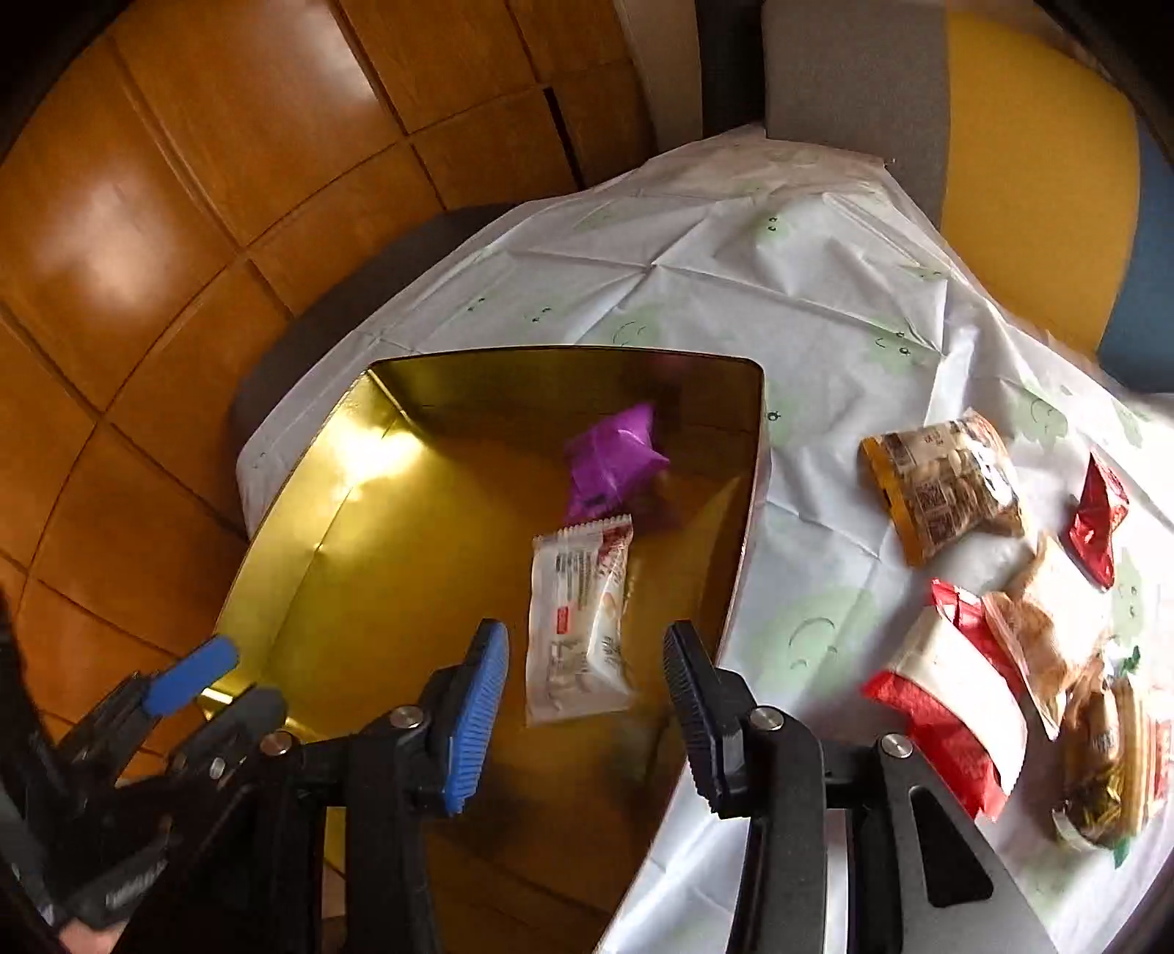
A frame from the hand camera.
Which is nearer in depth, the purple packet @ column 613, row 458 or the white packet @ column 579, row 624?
The white packet.

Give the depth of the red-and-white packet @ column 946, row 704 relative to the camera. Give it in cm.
Somewhere near 11.0 centimetres.

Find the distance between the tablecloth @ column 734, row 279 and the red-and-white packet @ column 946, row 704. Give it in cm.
It's about 31.6 centimetres.

